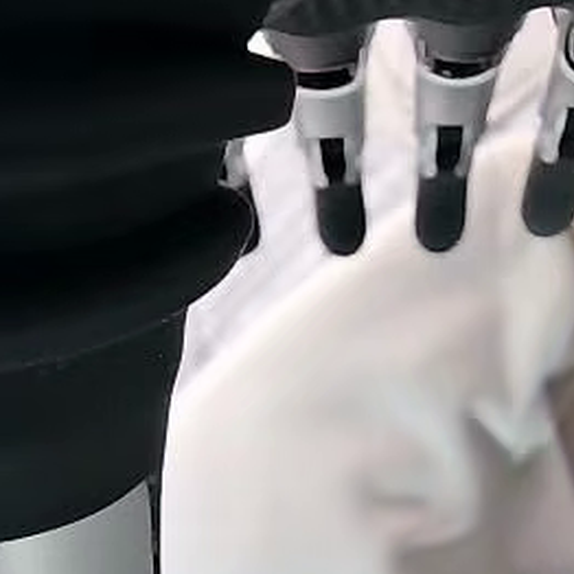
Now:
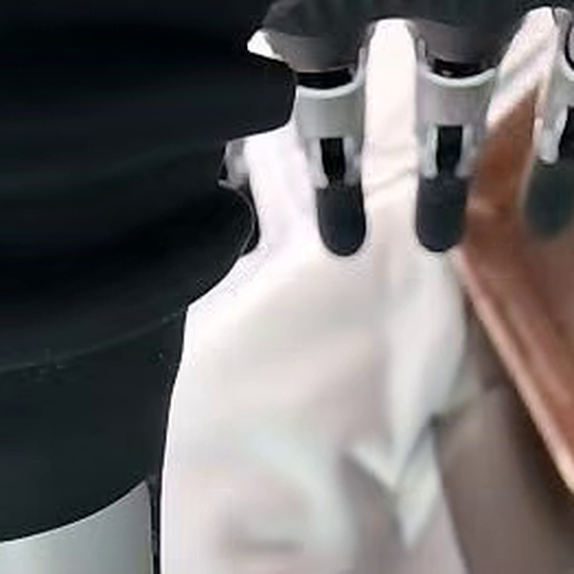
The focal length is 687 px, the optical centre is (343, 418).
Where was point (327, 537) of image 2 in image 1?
[453, 494]
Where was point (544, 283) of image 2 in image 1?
out of view
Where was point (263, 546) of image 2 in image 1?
[394, 501]
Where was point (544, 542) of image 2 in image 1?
out of view
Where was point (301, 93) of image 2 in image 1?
on the gripper
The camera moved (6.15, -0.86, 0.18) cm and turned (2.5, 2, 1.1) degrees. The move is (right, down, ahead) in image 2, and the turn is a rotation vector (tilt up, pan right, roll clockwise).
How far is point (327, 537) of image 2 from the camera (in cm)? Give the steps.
In image 1: (453, 494)
Lens distortion: small
With the camera's turn undone = (453, 494) rotated by (-2.5, -2, -1.1) degrees = (431, 522)
Shift in x = 431 - 327 = 104 px
Pixels from centre = 431 - 343 = 88 px
Depth = (focal length × move right - pixels from centre × move ahead) / shift = (687 × 6.15 - 88 × 0.18) / 104 = (4225.05 - 15.84) / 104 = 4209.21 / 104 = 40.5 cm
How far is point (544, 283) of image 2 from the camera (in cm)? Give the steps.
In image 1: out of view, so can't triangulate
Depth ≈ 56.1 cm
